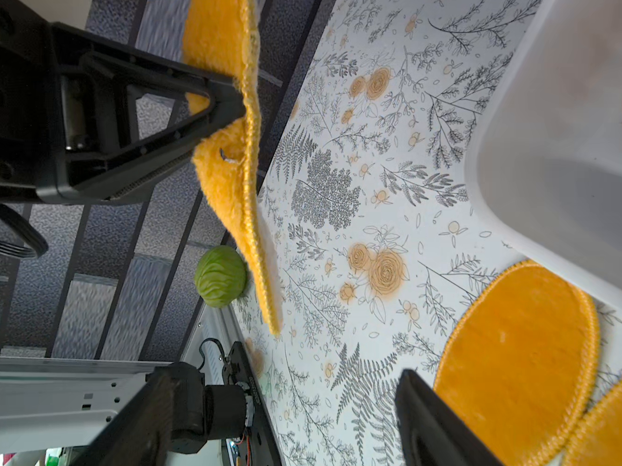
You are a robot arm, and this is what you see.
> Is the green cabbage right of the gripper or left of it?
The answer is left.
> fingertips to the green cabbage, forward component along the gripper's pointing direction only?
Around 36 centimeters to go.
